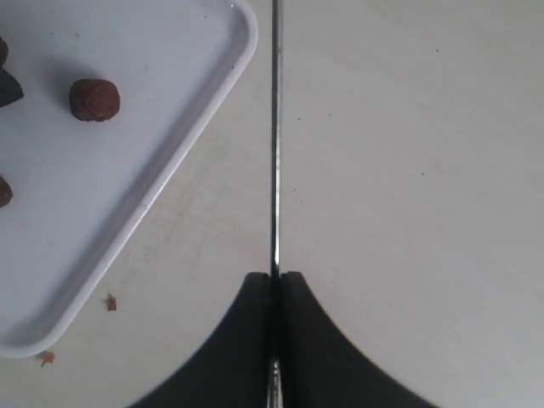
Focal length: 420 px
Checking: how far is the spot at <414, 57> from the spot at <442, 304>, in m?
I'd say 0.164 meters.
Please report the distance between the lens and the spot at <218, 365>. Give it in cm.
About 7.2 centimeters from the camera.
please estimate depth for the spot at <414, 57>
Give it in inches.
Maybe 11.2 inches.
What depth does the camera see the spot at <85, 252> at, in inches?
The camera is 10.1 inches from the spot at <85, 252>.
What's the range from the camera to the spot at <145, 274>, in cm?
It's 25.9 centimeters away.
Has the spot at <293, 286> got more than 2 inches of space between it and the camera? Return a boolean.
true
